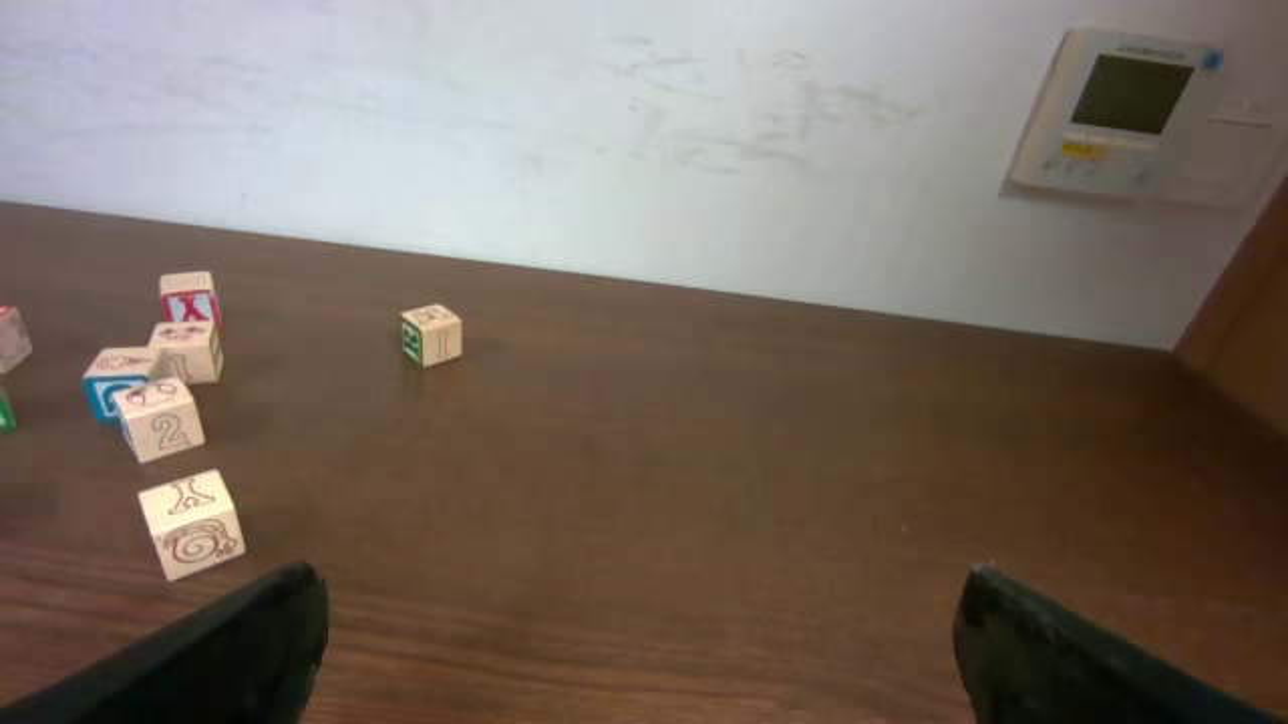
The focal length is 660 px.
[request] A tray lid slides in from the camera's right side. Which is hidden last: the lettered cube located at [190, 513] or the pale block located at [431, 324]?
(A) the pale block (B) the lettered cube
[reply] B
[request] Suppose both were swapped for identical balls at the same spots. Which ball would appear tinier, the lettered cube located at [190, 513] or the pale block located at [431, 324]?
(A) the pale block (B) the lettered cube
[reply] A
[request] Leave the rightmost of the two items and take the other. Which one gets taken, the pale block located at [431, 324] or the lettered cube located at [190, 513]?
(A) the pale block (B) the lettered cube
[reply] B
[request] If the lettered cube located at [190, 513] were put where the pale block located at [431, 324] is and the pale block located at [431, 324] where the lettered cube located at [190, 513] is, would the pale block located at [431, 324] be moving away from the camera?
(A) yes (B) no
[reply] B
